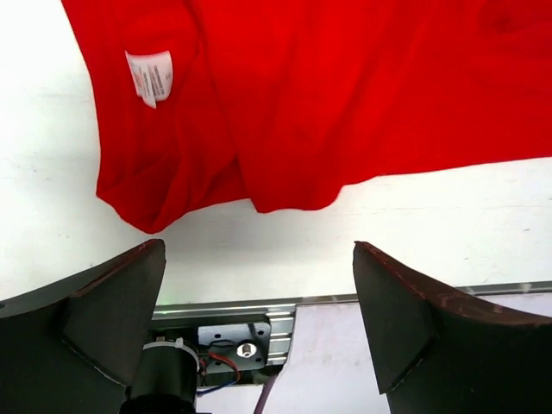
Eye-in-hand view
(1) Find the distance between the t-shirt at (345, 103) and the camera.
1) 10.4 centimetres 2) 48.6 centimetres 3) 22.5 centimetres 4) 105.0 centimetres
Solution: 3
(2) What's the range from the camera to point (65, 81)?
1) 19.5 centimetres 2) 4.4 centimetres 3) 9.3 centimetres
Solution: 1
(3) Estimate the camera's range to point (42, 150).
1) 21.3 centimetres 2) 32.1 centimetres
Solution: 1
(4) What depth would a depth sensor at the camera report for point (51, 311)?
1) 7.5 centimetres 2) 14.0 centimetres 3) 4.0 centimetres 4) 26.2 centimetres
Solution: 1
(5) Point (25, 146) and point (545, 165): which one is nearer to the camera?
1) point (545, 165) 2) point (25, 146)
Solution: 2
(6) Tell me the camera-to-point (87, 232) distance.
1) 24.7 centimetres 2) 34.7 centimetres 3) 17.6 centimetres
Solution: 1
